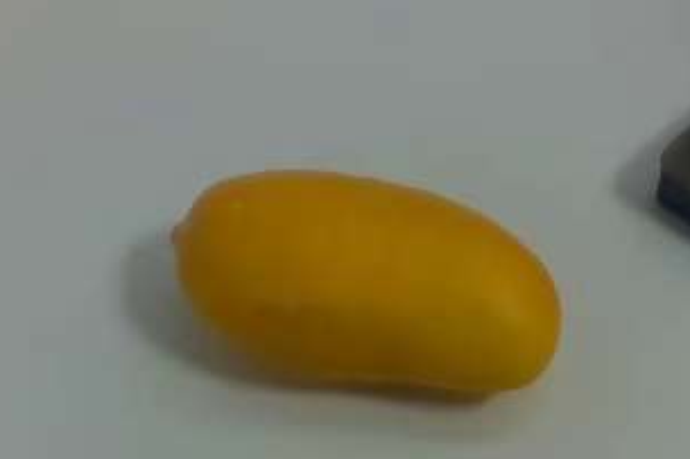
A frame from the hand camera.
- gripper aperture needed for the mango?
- 4.8 cm
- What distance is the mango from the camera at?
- 29.2 cm
